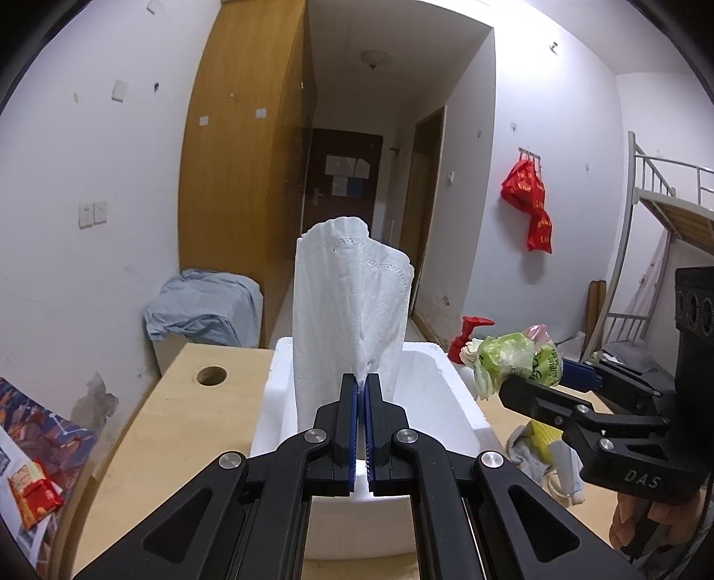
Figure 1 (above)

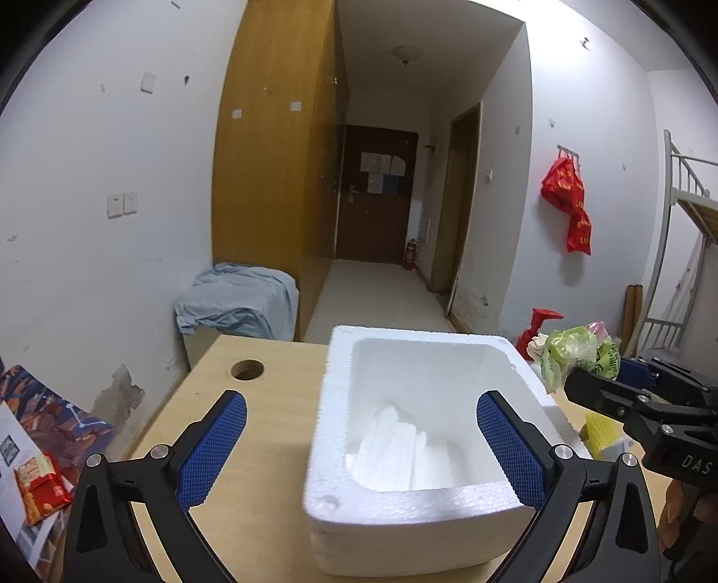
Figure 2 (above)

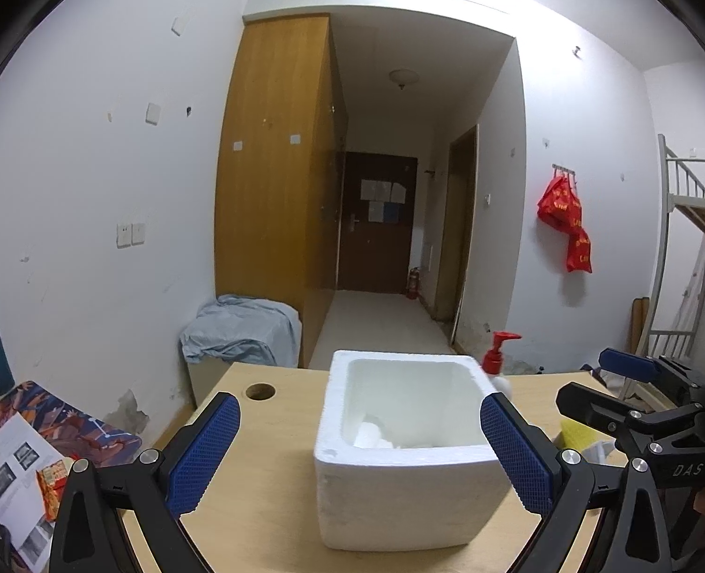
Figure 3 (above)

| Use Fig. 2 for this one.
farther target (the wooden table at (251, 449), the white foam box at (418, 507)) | wooden table |
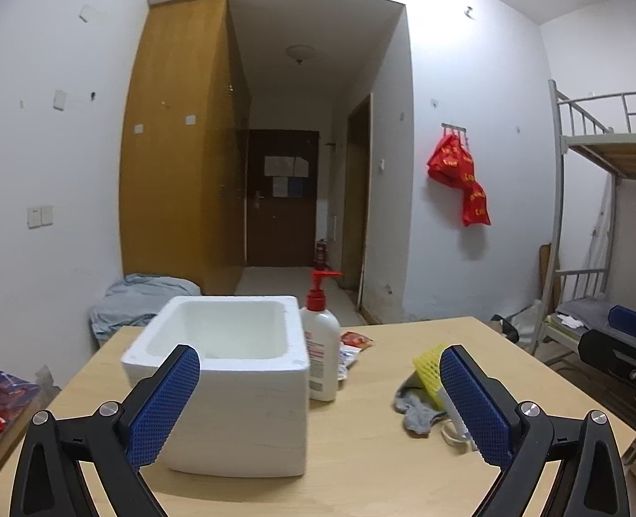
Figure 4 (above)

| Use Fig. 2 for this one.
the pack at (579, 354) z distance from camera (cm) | 11.0 |
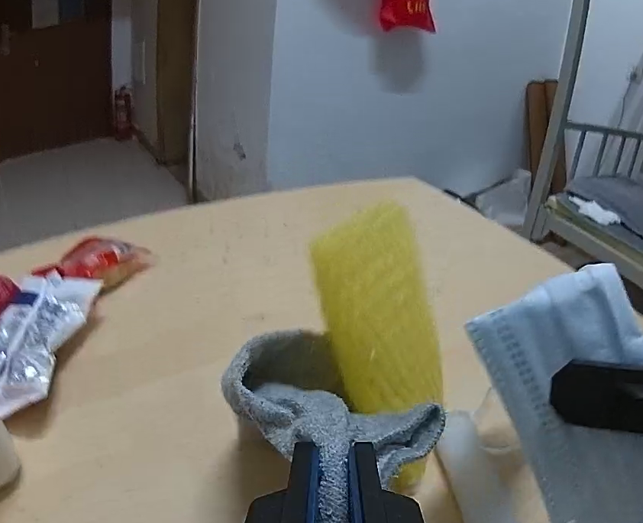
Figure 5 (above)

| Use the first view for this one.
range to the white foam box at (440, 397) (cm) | 24.2 |
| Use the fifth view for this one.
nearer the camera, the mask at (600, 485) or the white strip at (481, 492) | mask |
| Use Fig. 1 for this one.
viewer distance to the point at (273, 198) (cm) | 160.4 |
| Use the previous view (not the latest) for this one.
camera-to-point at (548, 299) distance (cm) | 125.3 |
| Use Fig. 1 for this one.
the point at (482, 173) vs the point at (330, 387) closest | point at (330, 387) |
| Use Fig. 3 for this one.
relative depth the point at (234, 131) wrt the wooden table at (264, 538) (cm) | 128.5 |
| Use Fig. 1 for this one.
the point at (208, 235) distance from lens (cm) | 143.6 |
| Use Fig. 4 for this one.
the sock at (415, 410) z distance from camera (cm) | 35.4 |
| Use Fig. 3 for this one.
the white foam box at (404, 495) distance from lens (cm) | 17.8 |
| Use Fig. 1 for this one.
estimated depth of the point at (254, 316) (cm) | 150.6 |
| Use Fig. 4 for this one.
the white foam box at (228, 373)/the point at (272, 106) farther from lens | point at (272, 106) |
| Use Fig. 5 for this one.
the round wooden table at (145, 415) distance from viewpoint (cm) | 21.7 |
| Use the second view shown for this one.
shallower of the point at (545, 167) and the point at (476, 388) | point at (476, 388) |
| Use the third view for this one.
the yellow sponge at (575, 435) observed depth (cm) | 30.1 |
